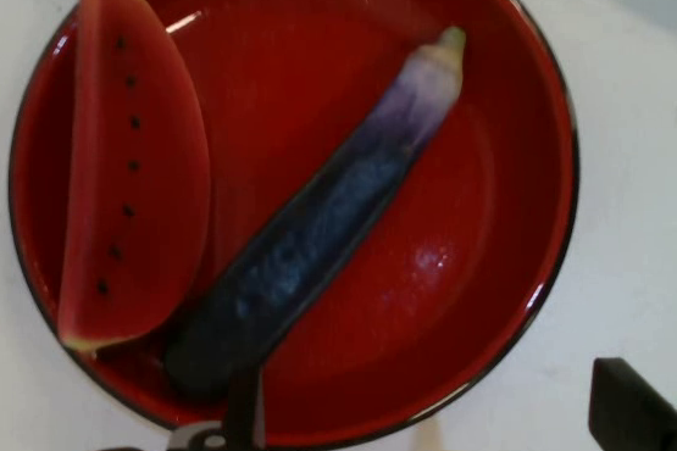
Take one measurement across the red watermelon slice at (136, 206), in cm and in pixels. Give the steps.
Actual size ≈ 13.9 cm
Edge pixels: (127, 341), (150, 7)
Apparent size = √((150 − 127)² + (341 − 7)²) = 335 px
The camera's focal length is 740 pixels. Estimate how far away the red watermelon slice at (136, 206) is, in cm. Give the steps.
Depth = focal length × actual size / apparent size = 740 × 13.9 / 335 = 30.7 cm
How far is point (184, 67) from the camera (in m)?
0.330
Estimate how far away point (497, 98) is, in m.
0.330
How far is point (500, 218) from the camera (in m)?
0.326
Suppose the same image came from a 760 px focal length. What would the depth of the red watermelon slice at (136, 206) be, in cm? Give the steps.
Depth = focal length × actual size / apparent size = 760 × 13.9 / 335 = 31.5 cm
